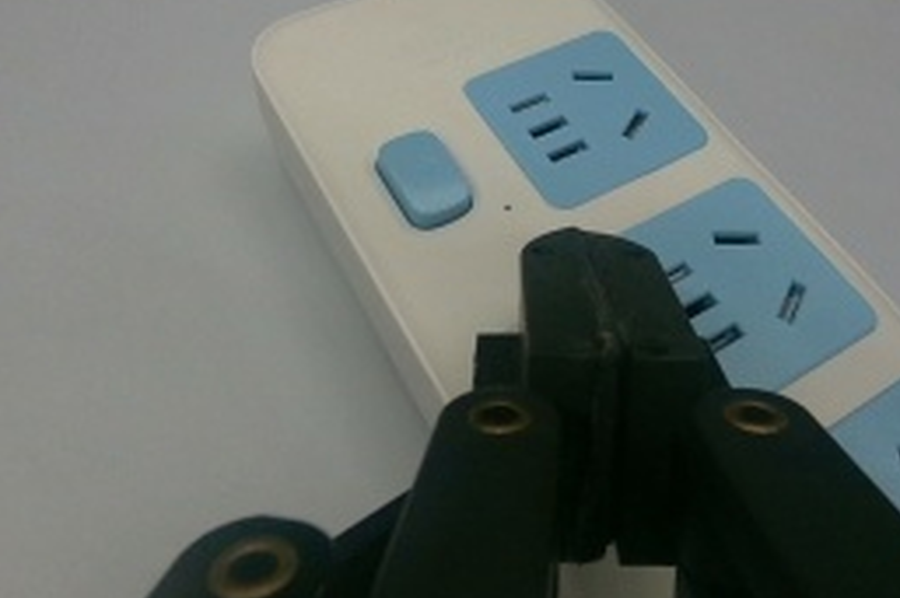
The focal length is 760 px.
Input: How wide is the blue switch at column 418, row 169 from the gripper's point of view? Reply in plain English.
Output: The breadth of the blue switch at column 418, row 169 is about 12 millimeters.
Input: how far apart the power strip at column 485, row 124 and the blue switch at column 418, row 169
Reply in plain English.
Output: The power strip at column 485, row 124 and the blue switch at column 418, row 169 are 17 millimeters apart.
